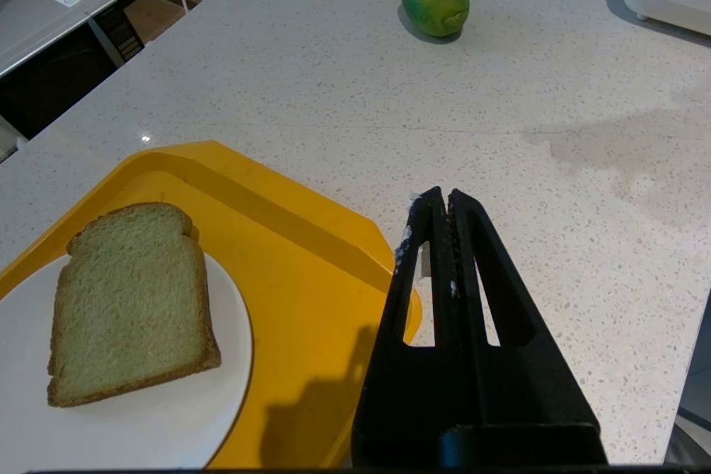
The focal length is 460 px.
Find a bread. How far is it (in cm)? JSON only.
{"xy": [134, 342], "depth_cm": 31.3}
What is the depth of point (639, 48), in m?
0.493
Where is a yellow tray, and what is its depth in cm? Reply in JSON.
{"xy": [303, 253], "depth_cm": 37.5}
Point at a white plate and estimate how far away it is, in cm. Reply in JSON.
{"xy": [158, 426], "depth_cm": 30.5}
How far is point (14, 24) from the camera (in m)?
1.419
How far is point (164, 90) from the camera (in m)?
0.471
